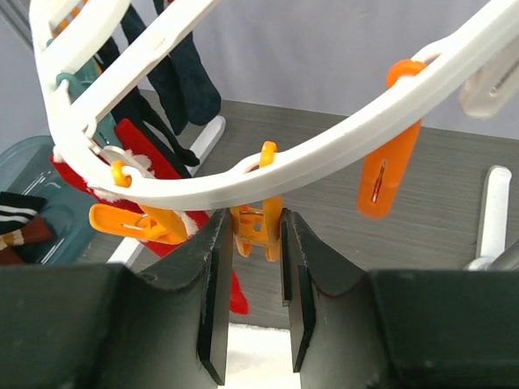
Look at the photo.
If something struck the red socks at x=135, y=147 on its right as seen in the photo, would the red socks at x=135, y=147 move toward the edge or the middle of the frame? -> the edge
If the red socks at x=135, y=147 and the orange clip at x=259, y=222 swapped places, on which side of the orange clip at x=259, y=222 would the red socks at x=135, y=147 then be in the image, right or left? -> right
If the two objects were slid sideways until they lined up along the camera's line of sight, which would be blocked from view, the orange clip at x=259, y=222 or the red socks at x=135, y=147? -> the red socks
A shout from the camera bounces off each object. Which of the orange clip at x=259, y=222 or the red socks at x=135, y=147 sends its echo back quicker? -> the orange clip
